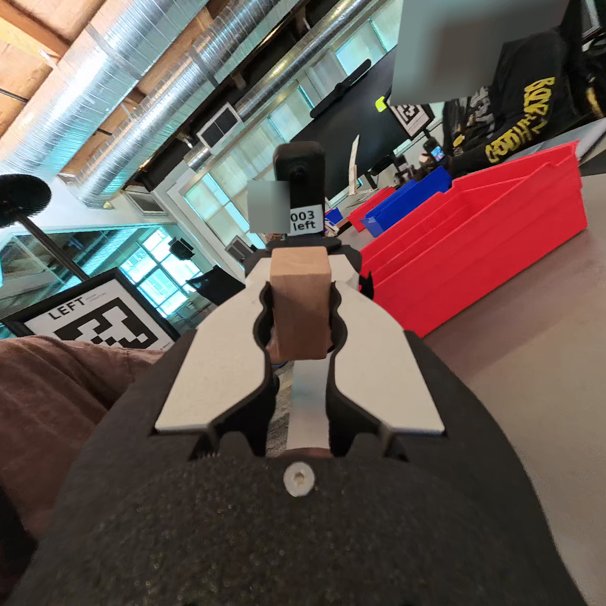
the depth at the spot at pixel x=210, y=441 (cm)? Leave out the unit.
6.3
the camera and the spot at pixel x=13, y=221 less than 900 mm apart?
nope
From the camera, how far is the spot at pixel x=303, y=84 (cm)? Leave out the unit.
432.6
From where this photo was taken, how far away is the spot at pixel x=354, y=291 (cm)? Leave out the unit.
11.6
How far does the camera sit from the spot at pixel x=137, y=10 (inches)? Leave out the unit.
76.6
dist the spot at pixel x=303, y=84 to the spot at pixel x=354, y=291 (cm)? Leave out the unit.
561.8
